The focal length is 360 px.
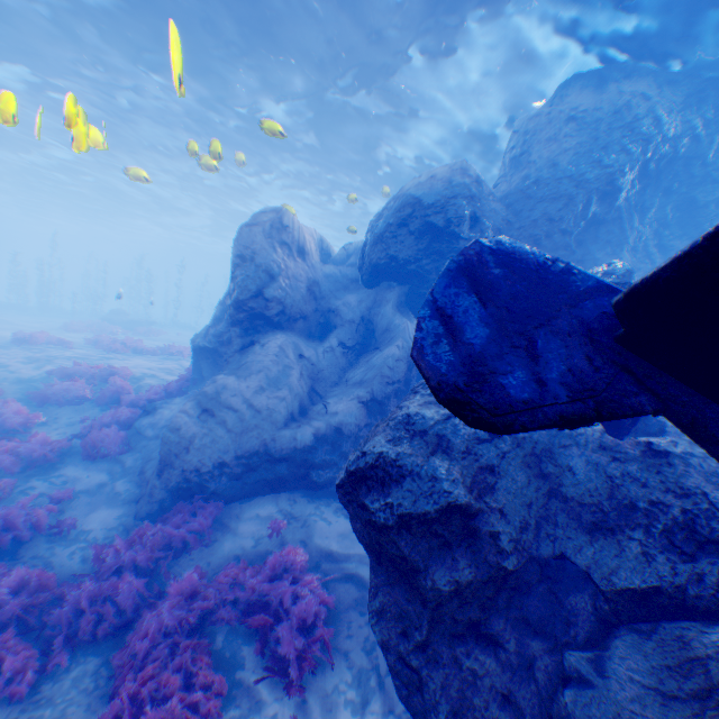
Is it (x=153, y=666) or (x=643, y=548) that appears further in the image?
(x=153, y=666)

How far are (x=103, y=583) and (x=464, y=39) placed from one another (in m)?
16.9

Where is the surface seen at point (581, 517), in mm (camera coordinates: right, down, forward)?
(2621, 1864, 4246)

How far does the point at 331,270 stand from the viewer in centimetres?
1256

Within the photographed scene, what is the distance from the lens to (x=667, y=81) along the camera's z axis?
11398 millimetres

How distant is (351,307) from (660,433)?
8262mm

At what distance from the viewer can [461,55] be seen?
39.7 ft

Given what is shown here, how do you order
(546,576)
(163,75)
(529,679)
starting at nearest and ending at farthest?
(529,679), (546,576), (163,75)

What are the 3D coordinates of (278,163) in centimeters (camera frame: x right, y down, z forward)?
(-515, -1241, 2275)

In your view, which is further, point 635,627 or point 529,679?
point 529,679

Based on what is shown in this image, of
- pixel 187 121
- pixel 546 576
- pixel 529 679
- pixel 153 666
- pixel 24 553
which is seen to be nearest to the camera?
pixel 529 679

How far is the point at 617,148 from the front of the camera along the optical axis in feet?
36.0

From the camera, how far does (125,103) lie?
717 inches

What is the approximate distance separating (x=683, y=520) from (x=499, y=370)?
2791 mm

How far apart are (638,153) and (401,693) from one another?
14807 millimetres

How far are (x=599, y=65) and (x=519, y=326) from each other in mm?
14218

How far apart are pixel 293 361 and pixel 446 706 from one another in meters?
7.46

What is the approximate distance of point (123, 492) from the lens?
8.68 metres

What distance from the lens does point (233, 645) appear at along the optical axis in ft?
18.7

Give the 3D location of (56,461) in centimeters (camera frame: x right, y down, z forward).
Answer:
(-801, 269, 952)

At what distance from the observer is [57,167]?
29.8m

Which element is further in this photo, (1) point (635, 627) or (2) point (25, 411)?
(2) point (25, 411)

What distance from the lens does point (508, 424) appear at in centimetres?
271
